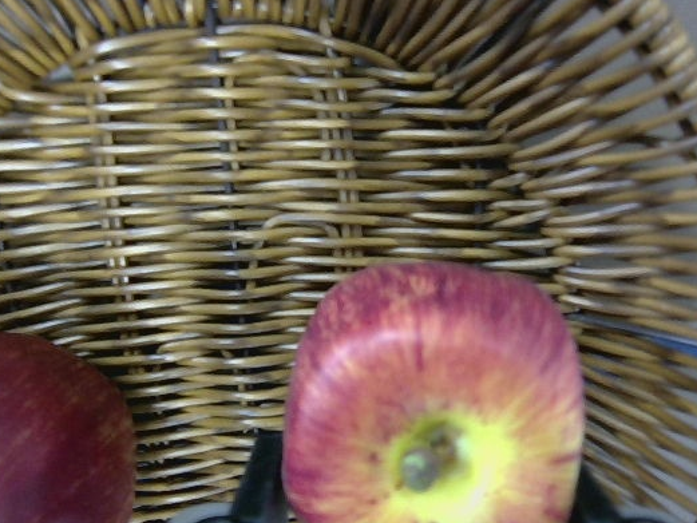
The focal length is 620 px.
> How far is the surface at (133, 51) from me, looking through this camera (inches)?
approx. 6.9 inches
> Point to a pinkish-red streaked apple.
(434, 428)
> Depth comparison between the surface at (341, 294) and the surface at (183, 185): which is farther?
the surface at (183, 185)
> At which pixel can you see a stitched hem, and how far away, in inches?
not in frame
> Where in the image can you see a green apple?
no green apple in view
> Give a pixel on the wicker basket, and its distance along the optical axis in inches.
(320, 146), 7.1 inches
